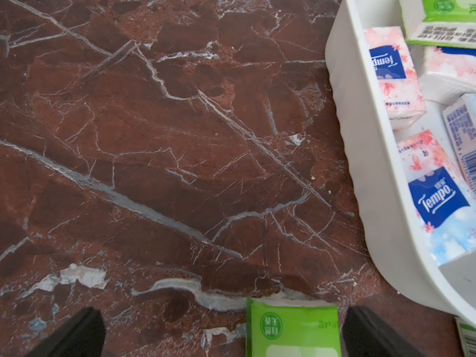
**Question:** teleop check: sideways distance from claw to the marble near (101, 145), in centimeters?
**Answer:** 9.6 cm left

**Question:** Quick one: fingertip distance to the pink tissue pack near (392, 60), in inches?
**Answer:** 8.2 in

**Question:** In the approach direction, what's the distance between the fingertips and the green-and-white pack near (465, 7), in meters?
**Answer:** 0.143 m

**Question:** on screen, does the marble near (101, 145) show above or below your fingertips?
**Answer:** above

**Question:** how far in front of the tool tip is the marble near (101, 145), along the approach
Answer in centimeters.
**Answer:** 12.8 cm

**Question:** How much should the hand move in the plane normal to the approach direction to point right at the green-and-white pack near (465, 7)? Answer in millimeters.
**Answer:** 167 mm right, then 105 mm up

